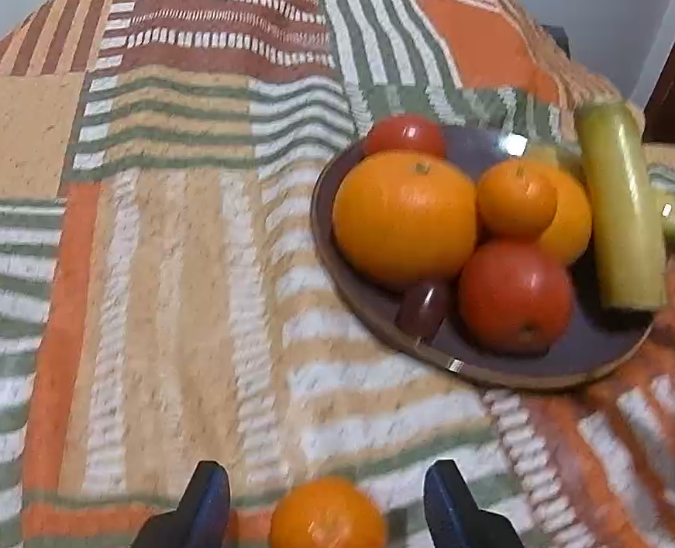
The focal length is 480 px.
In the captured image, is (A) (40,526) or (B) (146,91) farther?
(B) (146,91)

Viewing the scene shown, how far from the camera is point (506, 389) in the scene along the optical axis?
18.8 cm

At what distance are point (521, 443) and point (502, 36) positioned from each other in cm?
43.9

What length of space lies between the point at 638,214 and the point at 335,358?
0.162 m

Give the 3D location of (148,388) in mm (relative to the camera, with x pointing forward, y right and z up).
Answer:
(178, -77, -45)

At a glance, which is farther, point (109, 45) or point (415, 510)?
point (109, 45)

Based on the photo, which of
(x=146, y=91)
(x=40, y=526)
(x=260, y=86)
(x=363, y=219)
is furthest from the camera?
(x=260, y=86)

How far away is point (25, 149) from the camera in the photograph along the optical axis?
0.251 meters

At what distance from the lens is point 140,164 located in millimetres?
264

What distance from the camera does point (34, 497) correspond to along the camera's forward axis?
132 mm

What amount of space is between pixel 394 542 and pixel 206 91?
0.983ft

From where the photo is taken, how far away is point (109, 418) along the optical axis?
6.52 inches

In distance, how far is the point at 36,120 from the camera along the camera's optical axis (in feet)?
0.868

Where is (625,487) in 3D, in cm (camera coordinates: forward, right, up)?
(15.4, 11.9, -8.2)

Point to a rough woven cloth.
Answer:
(173, 317)

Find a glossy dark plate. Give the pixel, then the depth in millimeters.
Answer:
(491, 367), 185 millimeters

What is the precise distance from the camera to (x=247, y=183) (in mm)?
272

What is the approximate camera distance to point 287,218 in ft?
0.785

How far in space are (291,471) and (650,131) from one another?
2.378 m
